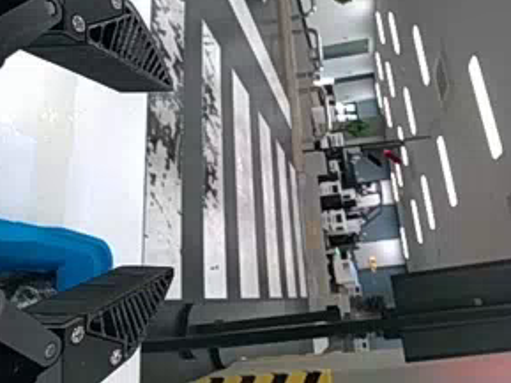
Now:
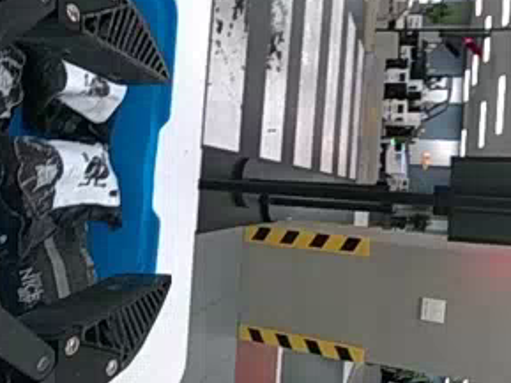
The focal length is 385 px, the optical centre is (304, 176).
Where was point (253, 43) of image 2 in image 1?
[188, 187]
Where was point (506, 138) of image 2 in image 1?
[440, 232]
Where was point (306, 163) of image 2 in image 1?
[254, 292]
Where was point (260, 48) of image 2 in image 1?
[195, 190]
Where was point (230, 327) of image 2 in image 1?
out of view
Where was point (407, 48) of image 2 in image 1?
[335, 162]
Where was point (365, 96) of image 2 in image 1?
[303, 212]
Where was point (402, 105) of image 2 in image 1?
[339, 214]
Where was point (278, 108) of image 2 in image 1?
[218, 245]
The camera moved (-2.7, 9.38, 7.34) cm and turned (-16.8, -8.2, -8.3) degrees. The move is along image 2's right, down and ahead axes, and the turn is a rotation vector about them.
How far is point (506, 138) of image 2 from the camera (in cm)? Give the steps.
Match in image 1: (440, 232)
Lens distortion: small
Corrected for the turn = (440, 232) rotated by (16.8, 8.2, 8.3) degrees = (503, 143)
Disparity in y = 143 - 138 = 5 px, too small to triangulate
Depth by eye ≈ 592.7 cm
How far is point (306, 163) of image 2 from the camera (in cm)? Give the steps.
Match in image 1: (254, 292)
Lens distortion: small
Corrected for the turn = (254, 292) rotated by (16.8, 8.2, 8.3) degrees = (303, 171)
Disparity in y = 171 - 163 = 8 px, too small to triangulate
Depth by eye ≈ 374.4 cm
